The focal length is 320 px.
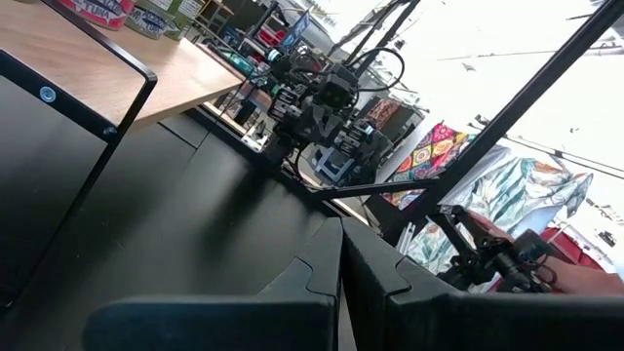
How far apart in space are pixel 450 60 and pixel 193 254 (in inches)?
176.22

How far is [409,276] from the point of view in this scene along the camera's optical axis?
0.065 m

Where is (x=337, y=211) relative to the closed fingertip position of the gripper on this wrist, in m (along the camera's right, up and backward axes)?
(0.049, -0.062, -0.679)

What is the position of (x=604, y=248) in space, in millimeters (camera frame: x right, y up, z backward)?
(2927, -700, -3145)

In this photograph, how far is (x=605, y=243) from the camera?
315.3 cm

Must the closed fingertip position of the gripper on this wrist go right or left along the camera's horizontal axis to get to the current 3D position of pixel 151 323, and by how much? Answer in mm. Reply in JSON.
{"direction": "left", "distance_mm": 27}

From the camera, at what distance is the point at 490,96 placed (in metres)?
3.702

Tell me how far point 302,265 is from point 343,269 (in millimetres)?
22

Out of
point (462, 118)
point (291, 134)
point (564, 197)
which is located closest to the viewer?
point (291, 134)

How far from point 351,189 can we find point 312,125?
0.866 ft

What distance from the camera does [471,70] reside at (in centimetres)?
392.1

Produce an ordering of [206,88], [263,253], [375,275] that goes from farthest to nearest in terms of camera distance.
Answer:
[263,253], [206,88], [375,275]

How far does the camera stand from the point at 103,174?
35.3 cm

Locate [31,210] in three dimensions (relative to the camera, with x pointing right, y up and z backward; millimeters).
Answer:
(-235, -26, -260)

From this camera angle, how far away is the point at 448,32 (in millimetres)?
3843

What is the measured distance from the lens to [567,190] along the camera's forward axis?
2.155 m

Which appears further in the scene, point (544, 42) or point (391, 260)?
point (544, 42)

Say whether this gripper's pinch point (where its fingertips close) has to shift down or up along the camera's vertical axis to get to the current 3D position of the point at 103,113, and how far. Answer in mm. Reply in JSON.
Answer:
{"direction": "up", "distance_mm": 53}

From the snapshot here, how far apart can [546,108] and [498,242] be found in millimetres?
3327

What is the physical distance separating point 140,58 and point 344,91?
0.350 m

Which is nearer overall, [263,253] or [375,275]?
[375,275]

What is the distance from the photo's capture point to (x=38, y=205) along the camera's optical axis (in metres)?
0.268

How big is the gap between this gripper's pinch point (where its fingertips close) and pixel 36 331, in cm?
22.0

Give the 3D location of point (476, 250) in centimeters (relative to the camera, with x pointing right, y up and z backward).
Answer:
(42.3, -18.6, -81.9)

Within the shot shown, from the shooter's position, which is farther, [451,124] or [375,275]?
[451,124]

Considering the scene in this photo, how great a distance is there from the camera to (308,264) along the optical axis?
0.231 ft

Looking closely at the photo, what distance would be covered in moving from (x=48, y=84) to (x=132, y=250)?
7.27 inches
